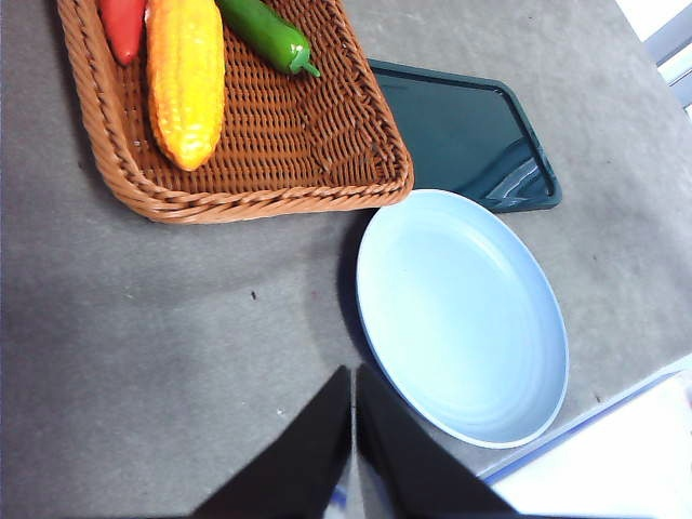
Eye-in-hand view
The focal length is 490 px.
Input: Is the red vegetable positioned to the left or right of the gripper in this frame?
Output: left
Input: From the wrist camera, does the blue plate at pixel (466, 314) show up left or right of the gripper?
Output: right
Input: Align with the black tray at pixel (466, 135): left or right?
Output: right
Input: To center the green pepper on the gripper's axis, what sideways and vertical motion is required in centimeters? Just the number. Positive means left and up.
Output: [+6.5, +10.0]
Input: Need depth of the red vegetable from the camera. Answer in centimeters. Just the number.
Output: 30.5
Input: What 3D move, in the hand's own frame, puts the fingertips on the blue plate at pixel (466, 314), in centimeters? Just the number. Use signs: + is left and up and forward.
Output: [-9.0, -11.0, +25.4]
